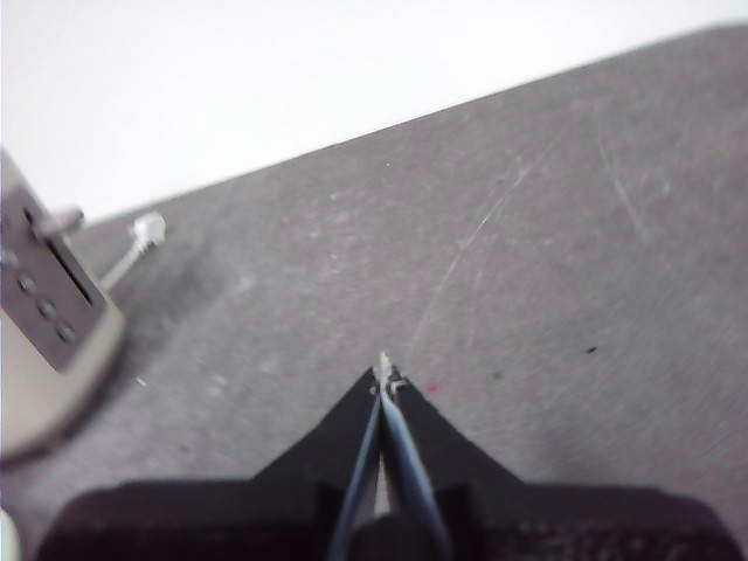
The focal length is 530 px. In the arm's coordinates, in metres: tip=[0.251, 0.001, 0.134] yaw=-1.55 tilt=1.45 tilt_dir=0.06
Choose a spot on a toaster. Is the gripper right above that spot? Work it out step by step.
Toaster: pixel (47, 339)
Going straight down, the gripper lands: below the image
Gap right in the image ~ -0.249 m
Gap up in the image ~ 0.187 m
Image right, in the arm's axes = (cos(yaw), sin(yaw)) = (cos(-1.55), sin(-1.55)) = (0.021, -1.000)
Image up, in the arm's axes = (-sin(yaw), cos(yaw)) = (1.000, 0.021)
Move = gap right * image right + gap up * image up = -0.249 * (0.021, -1.000) + 0.187 * (1.000, 0.021) = (0.182, 0.253) m
Target = tip + move = (0.251, 0.001) + (0.182, 0.253) = (0.433, 0.254) m
Length of the move = sqrt(0.182**2 + 0.253**2) = 0.312 m
Lined up (within 0.02 m)? 0.312 >= 0.02, so no
